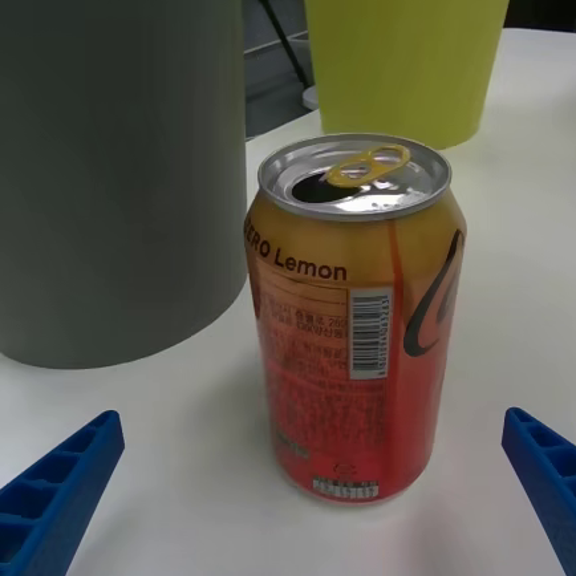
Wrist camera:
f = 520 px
> Please work out how wide the can is. Give it in mm. Roughly is fine. Digits only.
60
> length the can please
Give it in mm. Roughly is fine. Digits only.
127
